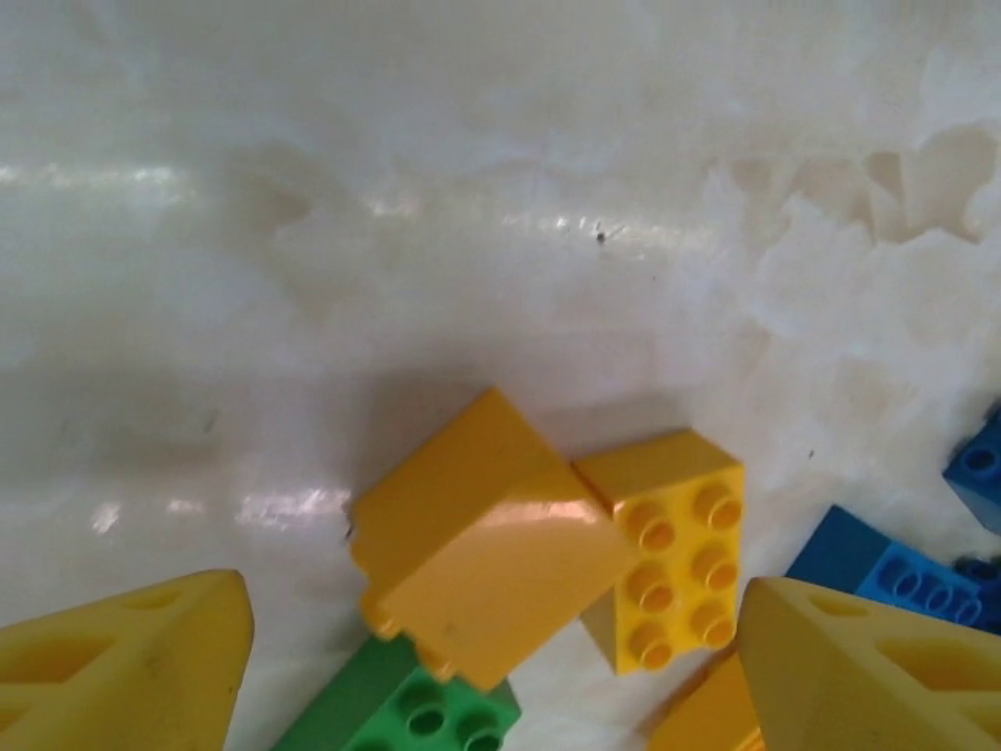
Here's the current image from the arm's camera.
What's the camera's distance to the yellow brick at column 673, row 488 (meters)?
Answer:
The range from the camera to the yellow brick at column 673, row 488 is 0.127 meters.
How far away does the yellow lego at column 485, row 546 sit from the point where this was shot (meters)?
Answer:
Looking through the camera, the yellow lego at column 485, row 546 is about 0.101 meters away.
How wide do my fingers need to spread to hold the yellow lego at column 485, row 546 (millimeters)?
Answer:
From the image, the width of the yellow lego at column 485, row 546 is estimated at 43 millimeters.
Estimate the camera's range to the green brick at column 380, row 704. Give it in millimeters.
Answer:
The range from the camera to the green brick at column 380, row 704 is 120 millimeters.
